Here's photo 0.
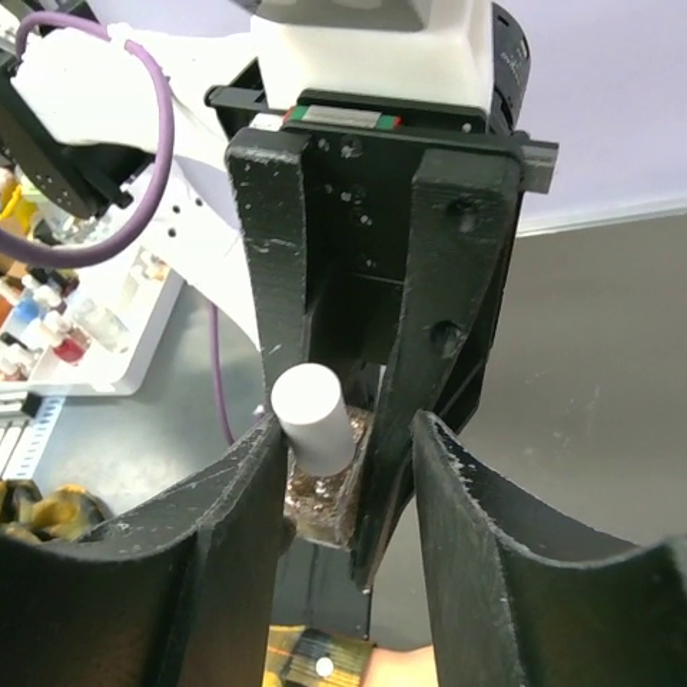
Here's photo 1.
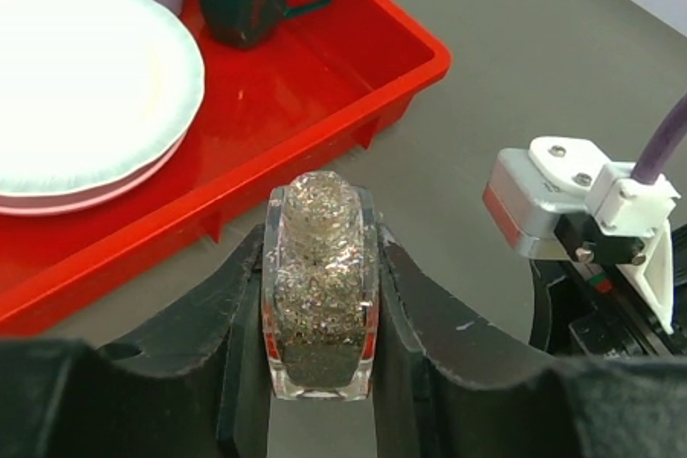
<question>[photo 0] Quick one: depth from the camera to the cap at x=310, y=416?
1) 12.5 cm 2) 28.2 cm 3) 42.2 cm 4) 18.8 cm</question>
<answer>1) 12.5 cm</answer>
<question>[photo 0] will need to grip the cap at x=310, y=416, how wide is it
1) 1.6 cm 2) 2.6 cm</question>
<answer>1) 1.6 cm</answer>
